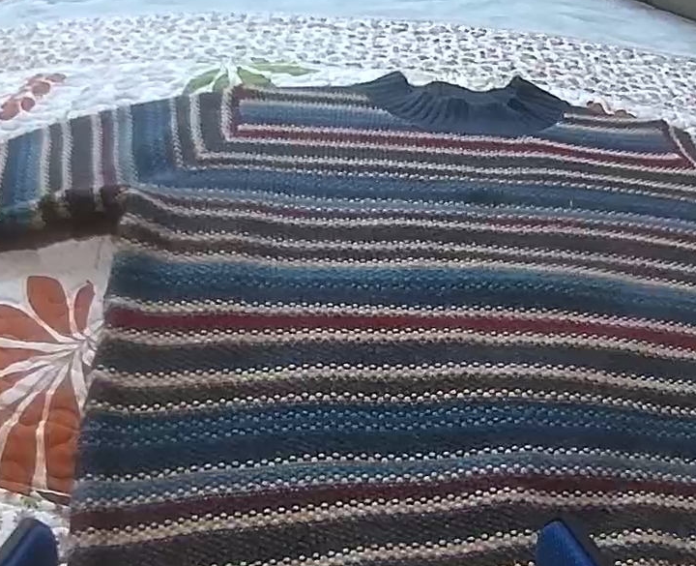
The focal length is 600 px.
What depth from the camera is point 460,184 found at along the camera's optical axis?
438 millimetres

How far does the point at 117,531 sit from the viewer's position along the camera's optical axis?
25.0cm

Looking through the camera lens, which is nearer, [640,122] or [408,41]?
[640,122]

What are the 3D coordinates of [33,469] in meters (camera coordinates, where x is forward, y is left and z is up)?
(0.276, 0.168, -0.097)

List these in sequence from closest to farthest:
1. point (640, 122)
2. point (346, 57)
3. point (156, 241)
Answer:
point (156, 241)
point (640, 122)
point (346, 57)

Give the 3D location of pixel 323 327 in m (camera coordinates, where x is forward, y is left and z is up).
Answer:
(0.338, 0.014, -0.025)

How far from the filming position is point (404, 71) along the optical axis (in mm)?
598

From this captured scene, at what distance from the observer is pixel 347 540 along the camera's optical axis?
259mm

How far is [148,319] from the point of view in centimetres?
32.6

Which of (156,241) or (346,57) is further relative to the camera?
(346,57)

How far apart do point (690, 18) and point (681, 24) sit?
0.05 meters

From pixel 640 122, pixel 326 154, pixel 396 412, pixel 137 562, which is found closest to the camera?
pixel 137 562

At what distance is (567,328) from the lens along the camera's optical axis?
1.128 feet

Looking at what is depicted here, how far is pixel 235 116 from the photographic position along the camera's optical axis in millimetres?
490

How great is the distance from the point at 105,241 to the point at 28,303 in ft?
0.23

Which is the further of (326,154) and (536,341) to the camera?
(326,154)

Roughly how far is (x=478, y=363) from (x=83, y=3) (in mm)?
781

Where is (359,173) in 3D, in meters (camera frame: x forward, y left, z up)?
(0.440, -0.009, 0.082)

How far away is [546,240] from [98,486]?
0.32 meters

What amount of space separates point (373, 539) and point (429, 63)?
0.51 m

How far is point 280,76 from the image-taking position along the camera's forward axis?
57.0cm

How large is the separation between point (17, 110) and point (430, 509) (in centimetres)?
53.0

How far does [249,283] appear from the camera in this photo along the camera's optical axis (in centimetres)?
35.4
